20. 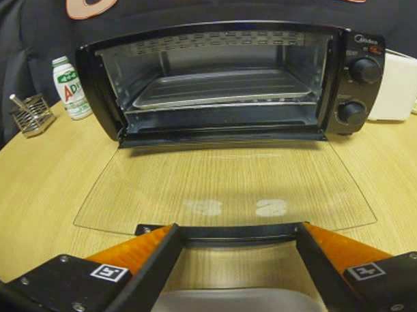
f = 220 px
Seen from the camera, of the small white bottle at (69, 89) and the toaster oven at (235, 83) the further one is the small white bottle.
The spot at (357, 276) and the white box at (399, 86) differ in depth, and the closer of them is the spot at (357, 276).
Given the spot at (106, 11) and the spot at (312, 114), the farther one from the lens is the spot at (106, 11).
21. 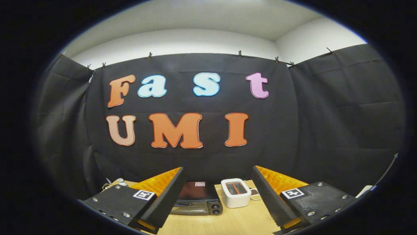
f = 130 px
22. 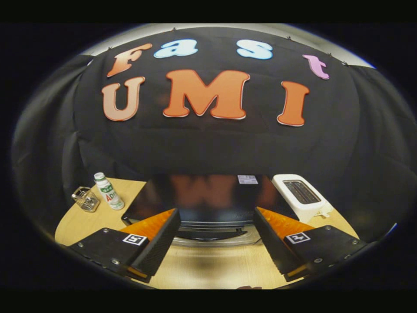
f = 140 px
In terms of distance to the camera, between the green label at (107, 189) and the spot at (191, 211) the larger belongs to the green label at (107, 189).
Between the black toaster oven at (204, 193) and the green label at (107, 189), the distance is 35.3 centimeters.
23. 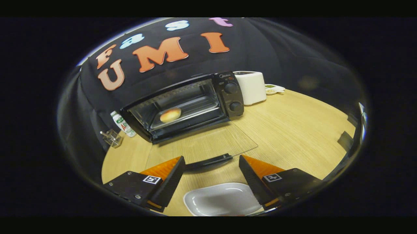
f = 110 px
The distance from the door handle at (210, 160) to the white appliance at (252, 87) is 33.6 centimeters.
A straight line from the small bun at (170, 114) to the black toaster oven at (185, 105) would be 11.4 centimeters long.
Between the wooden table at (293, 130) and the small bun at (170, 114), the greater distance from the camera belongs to the small bun.
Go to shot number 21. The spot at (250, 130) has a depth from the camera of 94.6 centimeters.
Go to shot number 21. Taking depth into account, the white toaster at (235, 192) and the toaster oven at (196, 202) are 23.1 centimeters apart.
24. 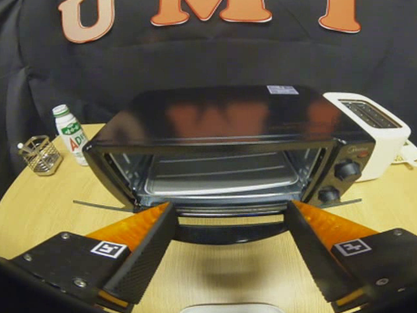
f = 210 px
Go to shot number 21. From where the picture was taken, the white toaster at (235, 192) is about 57.7 centimeters away.
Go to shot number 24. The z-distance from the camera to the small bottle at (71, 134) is 42.5 centimeters.
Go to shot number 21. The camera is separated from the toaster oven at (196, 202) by 47.1 centimeters.
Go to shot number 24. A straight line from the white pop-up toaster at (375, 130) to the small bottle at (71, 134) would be 63.5 centimeters long.
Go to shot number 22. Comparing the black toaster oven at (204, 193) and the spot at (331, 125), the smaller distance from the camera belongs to the black toaster oven at (204, 193).
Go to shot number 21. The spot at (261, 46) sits 147.5 centimeters from the camera.
